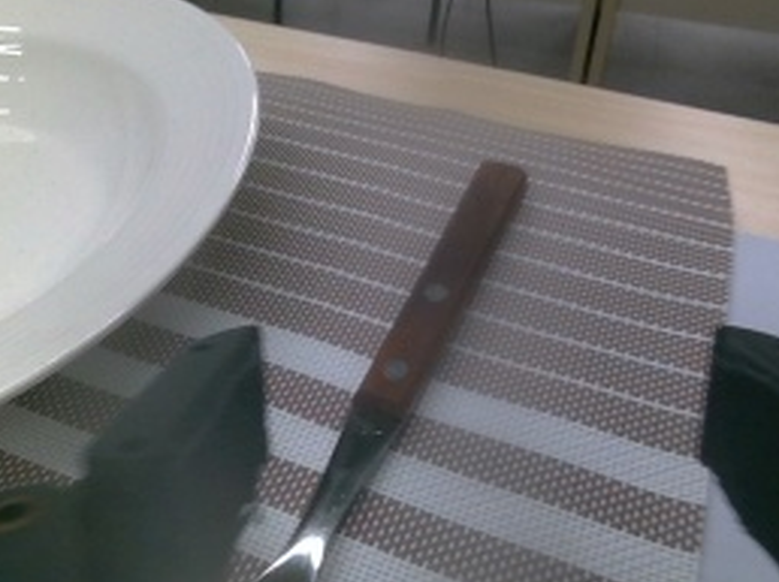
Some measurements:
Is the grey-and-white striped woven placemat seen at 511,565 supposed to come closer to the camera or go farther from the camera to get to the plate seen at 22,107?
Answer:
Farther.
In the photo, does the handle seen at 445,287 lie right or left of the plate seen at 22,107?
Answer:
Right.
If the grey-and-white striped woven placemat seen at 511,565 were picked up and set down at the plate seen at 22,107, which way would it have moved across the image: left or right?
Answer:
Left.
